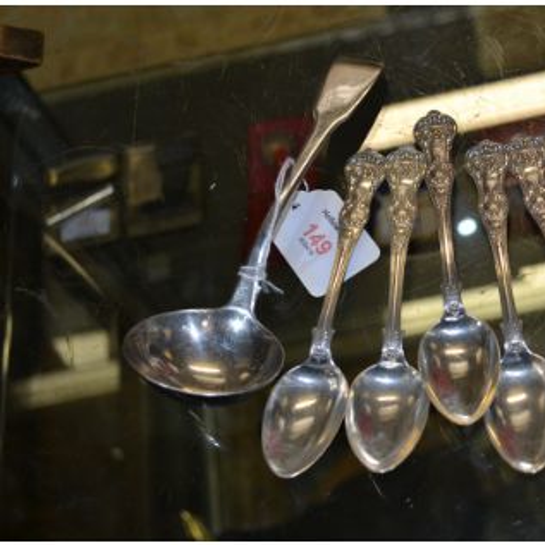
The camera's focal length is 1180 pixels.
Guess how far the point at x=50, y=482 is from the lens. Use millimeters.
475 mm
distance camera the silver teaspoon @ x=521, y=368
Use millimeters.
460 mm
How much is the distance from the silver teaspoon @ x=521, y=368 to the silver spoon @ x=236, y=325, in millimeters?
116 mm
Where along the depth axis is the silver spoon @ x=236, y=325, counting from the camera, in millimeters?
477 mm
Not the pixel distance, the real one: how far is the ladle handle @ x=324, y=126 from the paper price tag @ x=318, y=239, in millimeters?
51 mm
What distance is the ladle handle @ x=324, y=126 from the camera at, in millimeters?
507 mm
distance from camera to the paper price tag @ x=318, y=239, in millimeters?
493 mm
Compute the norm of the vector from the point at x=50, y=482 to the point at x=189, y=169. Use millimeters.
145 mm
